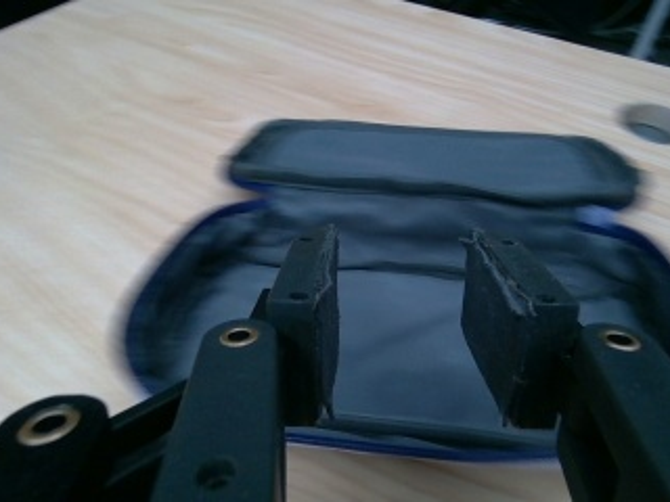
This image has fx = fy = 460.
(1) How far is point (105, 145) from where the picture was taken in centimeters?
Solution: 32.2 cm
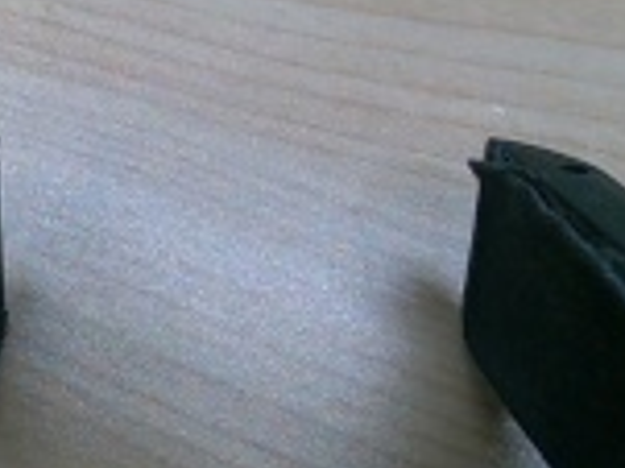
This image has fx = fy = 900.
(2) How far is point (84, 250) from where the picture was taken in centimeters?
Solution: 10.9 cm
